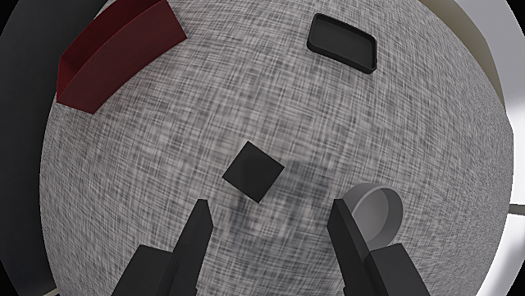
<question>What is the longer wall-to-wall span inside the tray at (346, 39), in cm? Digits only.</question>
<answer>9</answer>
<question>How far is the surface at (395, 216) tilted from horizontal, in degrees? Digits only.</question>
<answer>89</answer>
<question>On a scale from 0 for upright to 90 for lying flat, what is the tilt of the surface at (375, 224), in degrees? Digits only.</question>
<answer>90</answer>
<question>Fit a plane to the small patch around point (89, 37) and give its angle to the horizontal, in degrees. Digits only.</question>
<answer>90</answer>
